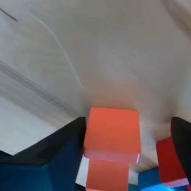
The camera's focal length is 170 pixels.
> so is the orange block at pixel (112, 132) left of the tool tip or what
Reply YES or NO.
YES
